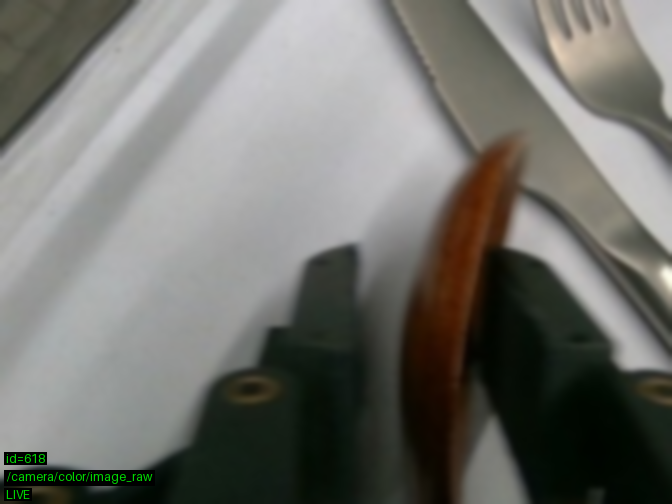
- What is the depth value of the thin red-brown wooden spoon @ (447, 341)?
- 8.4 cm.
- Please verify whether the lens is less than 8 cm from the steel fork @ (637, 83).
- Nope.
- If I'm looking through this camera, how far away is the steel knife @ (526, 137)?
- 12.6 cm.
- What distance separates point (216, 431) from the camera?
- 6.2 cm.
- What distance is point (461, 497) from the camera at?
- 9.9 cm.
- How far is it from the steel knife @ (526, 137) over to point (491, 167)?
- 3.4 cm.
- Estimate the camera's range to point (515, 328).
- 8.1 cm.
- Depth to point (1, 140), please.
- 12.6 cm.
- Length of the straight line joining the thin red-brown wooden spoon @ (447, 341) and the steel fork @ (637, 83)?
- 9.3 cm.
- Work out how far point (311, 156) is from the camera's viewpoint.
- 13.0 cm.
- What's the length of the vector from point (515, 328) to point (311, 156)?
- 6.6 cm.
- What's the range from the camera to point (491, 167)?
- 9.8 cm.
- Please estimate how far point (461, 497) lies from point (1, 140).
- 11.5 cm.
